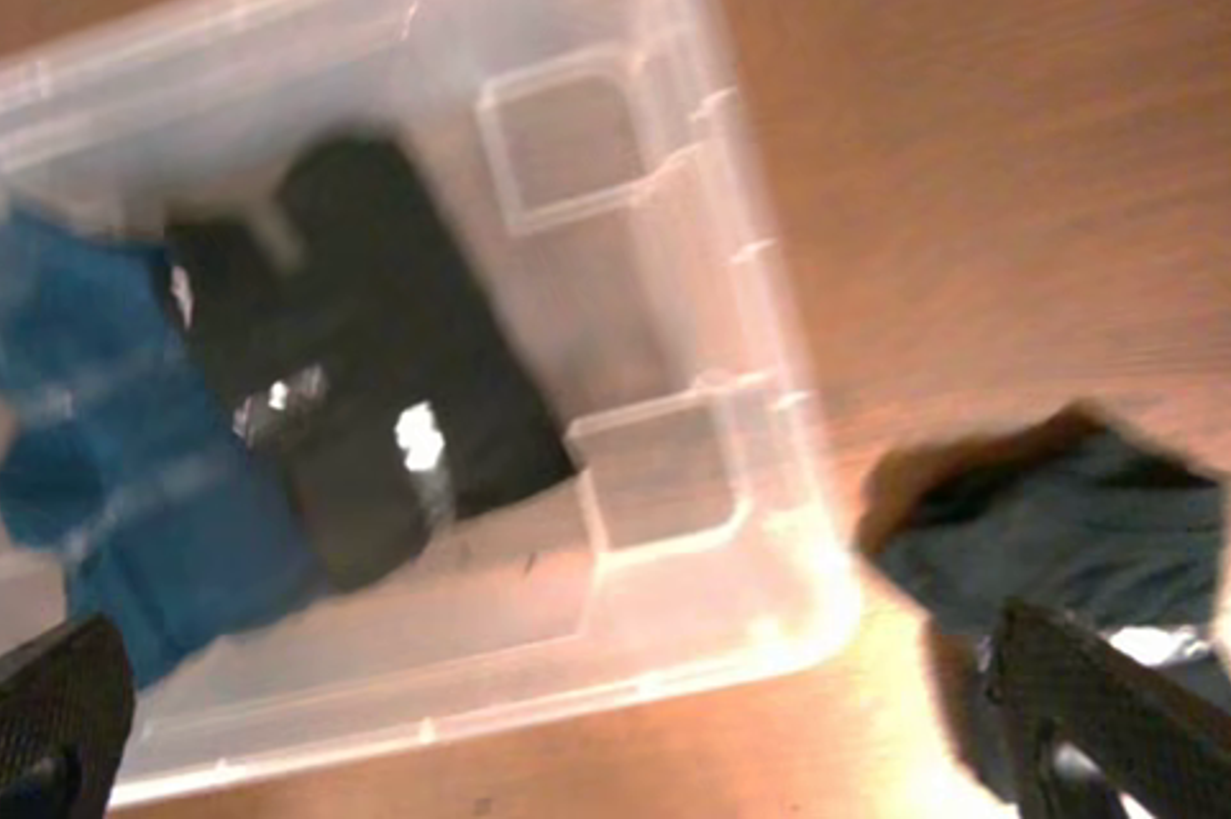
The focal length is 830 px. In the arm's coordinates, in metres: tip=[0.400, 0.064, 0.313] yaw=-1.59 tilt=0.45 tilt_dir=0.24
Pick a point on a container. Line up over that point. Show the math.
Container: pixel (500, 26)
Going straight down, the gripper lands at: (608, 426)
Gap right in the picture ≈ -0.048 m
Gap up in the picture ≈ 0.182 m
Picture right, in the arm's axes = (cos(yaw), sin(yaw)) = (cos(-1.59), sin(-1.59)) = (-0.019, -1.000)
Picture up, in the arm's axes = (-sin(yaw), cos(yaw)) = (1.000, -0.019)
Move = gap right × picture right + gap up × picture up = -0.048 × (-0.019, -1.000) + 0.182 × (1.000, -0.019) = (0.183, 0.045) m
Goal = tip + move = (0.400, 0.064) + (0.183, 0.045) = (0.583, 0.109) m
Distance to move = √(0.183² + 0.045²) = 0.188 m
Lined up before the move (within 0.02 m)? 0.188 ≥ 0.02, so no
